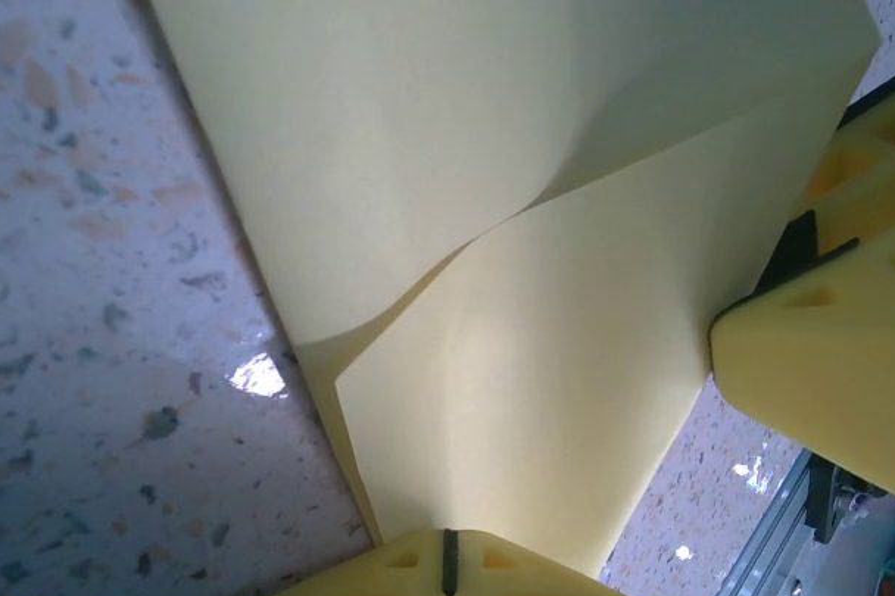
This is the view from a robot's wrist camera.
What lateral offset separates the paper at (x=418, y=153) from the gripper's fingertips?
Left: 0.4cm.

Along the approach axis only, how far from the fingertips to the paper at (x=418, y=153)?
Around 0.6cm.

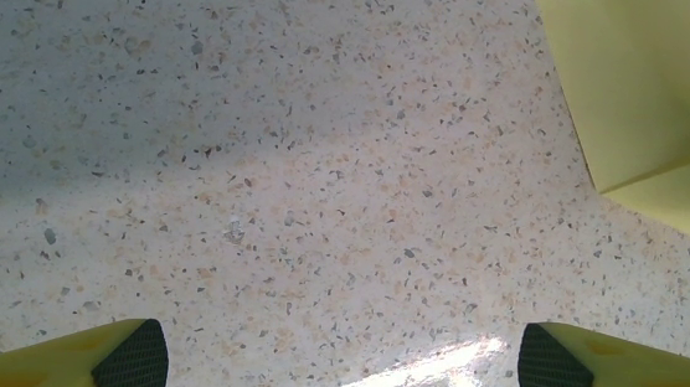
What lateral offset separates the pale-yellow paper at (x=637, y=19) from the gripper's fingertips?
Right: 13.8cm.

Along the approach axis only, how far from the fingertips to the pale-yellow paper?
Around 16.7cm.

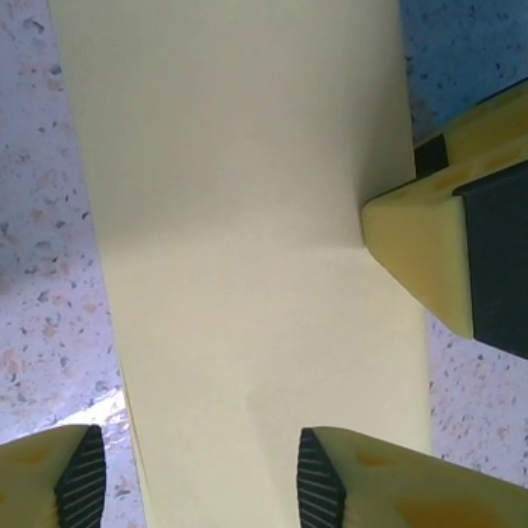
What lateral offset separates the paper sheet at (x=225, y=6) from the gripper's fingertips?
Right: 0.5cm.

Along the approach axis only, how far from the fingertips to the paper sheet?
Around 9.7cm.

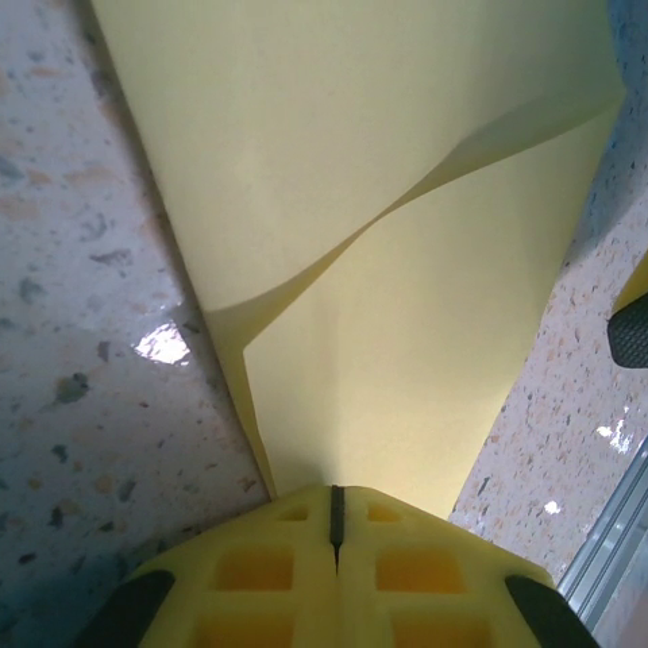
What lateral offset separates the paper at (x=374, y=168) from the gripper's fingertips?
Right: 0.5cm.

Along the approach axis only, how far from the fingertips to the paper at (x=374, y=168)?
Around 1.3cm.

